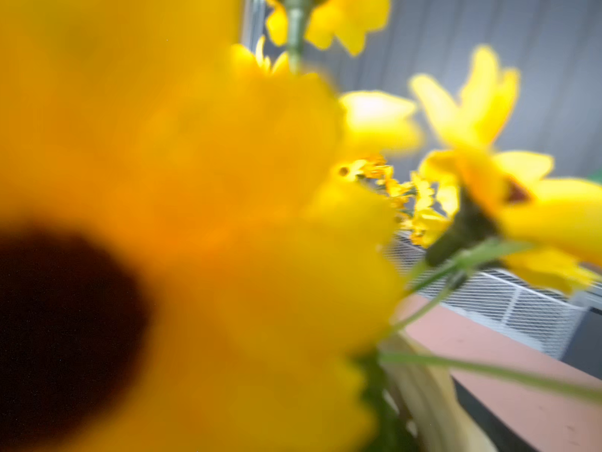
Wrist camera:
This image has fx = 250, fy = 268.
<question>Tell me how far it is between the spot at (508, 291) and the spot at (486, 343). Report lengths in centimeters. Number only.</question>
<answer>10.9</answer>
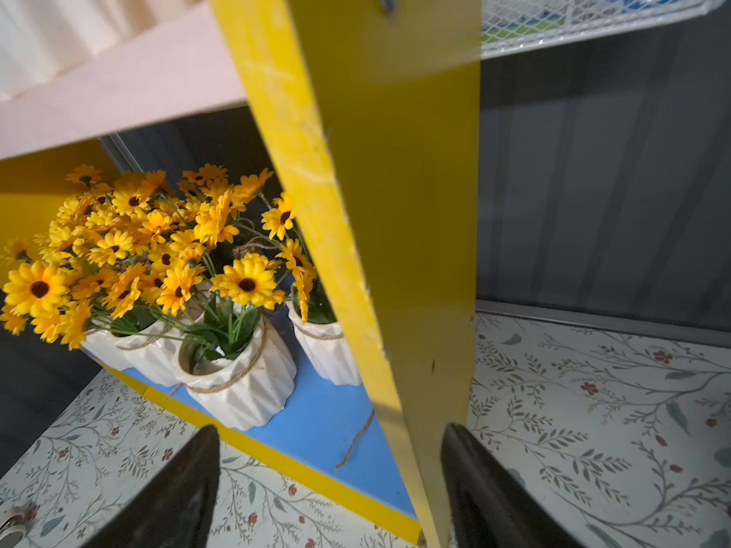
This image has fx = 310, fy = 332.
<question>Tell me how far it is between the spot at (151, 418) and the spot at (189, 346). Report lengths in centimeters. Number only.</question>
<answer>34.1</answer>
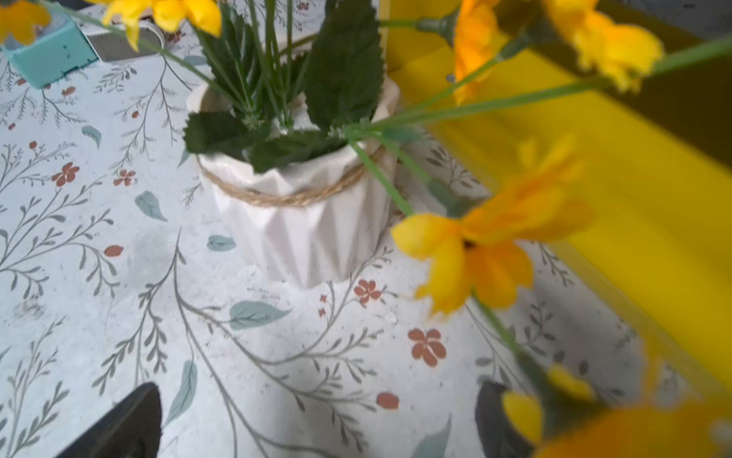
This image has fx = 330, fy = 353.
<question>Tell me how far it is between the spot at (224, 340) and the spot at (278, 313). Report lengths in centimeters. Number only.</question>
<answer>2.9</answer>
